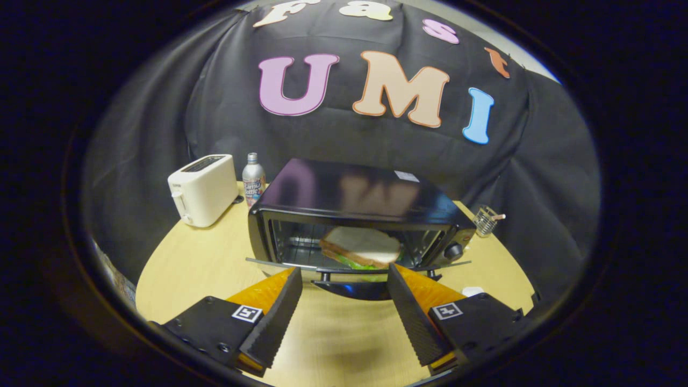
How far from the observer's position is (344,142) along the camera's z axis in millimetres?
615

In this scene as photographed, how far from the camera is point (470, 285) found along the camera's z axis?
29.0cm

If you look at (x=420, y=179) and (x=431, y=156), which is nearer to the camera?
(x=420, y=179)

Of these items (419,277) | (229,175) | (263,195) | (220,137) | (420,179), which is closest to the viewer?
(419,277)

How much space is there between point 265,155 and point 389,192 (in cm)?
56.9

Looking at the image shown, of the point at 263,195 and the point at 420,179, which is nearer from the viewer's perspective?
the point at 263,195

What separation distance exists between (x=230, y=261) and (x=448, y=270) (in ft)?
1.601

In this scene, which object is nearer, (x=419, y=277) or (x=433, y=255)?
(x=419, y=277)

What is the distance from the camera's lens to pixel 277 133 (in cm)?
59.1

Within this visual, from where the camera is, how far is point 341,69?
449 millimetres

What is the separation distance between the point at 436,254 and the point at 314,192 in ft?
0.730

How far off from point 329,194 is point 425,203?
0.154 meters

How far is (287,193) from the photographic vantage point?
228mm

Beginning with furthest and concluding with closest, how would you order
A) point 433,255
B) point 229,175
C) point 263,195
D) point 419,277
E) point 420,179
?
point 229,175 → point 420,179 → point 433,255 → point 263,195 → point 419,277

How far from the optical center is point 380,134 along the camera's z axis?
0.597 meters

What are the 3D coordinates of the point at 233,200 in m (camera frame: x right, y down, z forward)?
(-0.368, 0.001, 0.478)

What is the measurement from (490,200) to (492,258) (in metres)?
0.672

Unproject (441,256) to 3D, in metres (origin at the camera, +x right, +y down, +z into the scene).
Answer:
(0.154, 0.106, 0.251)

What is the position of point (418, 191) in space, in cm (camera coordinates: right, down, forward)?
(13.1, -2.0, 31.0)

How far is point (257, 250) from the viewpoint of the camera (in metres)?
0.212

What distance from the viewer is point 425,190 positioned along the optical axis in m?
0.322

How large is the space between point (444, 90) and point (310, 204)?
0.713m

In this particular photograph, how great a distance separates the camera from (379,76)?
460mm
